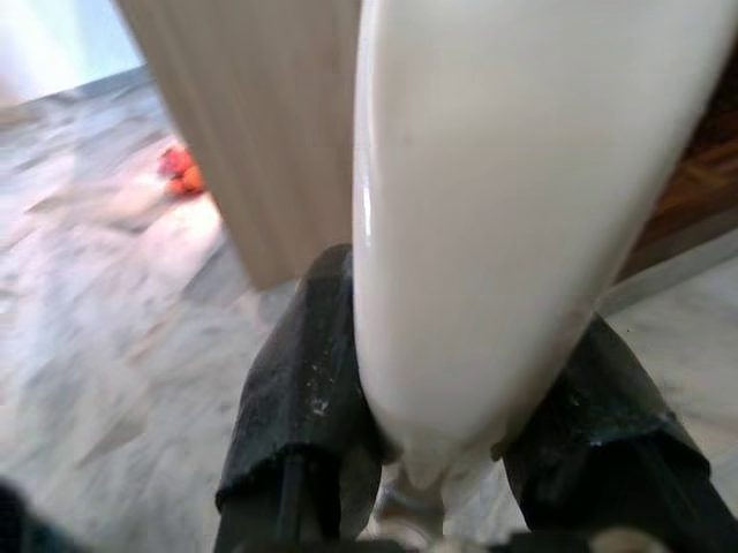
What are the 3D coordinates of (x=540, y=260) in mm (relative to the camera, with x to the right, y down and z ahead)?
(26, -2, 71)

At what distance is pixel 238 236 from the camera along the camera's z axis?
3.306 ft

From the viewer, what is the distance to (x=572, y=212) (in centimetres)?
6.7

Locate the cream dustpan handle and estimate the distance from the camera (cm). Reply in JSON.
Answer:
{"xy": [496, 207], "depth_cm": 6.8}

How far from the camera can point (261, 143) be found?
91.5 centimetres

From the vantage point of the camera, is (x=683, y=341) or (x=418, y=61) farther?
(x=683, y=341)

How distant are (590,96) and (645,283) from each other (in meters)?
0.950

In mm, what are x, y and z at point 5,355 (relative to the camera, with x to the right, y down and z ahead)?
(-888, 205, 1127)

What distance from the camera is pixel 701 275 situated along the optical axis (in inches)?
36.63

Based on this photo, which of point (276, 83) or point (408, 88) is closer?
point (408, 88)

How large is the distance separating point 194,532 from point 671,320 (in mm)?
932

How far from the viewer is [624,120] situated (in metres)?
0.062

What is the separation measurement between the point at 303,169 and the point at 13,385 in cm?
81.9

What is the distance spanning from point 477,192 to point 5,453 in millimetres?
1189

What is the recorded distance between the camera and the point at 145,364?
1.021m

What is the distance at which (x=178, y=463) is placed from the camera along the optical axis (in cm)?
84.7

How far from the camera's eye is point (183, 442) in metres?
0.872

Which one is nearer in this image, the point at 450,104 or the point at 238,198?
the point at 450,104
